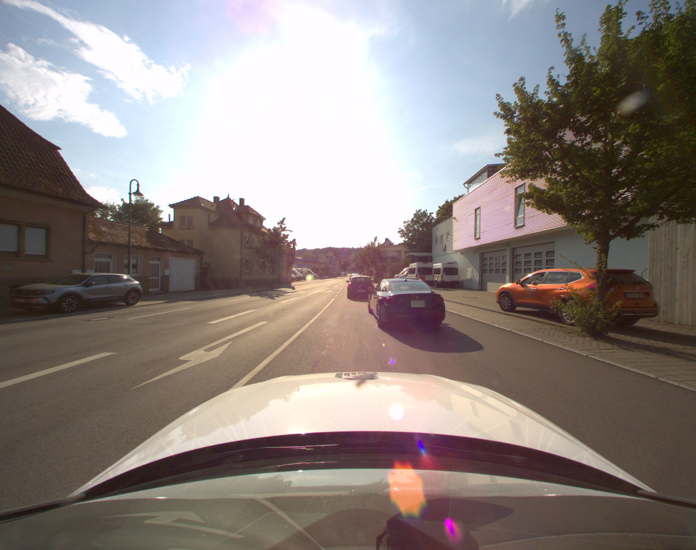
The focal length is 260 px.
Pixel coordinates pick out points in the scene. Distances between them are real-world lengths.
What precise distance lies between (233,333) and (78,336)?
12.1 feet

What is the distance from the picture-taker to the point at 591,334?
597cm

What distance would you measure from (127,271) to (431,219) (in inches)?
1562

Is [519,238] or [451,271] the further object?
[451,271]

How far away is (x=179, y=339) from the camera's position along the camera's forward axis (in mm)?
6168

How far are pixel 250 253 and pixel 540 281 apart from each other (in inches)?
1089

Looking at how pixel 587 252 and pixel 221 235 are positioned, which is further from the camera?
pixel 221 235

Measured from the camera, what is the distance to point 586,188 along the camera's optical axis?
6148 millimetres

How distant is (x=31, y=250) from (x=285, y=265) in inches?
1119

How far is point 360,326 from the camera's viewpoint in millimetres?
7493

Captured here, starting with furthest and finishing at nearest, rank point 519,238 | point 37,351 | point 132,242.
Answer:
point 519,238
point 132,242
point 37,351

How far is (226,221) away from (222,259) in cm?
428

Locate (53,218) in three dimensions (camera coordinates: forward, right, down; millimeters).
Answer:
(12319, -14181, -2564)

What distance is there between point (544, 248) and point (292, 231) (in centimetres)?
2390

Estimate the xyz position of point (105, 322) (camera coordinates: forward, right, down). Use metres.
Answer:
(8.39, -7.98, 1.57)

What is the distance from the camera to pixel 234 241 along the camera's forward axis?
2760cm

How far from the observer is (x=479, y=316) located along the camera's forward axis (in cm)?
885

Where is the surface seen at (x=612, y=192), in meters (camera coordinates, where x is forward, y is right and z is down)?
(6.33, 6.30, -1.93)

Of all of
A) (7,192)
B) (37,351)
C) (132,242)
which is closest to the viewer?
(37,351)

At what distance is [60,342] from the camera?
5.93 metres

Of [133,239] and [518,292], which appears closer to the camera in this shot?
[518,292]

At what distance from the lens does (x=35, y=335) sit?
6644 mm

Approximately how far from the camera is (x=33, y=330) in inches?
285
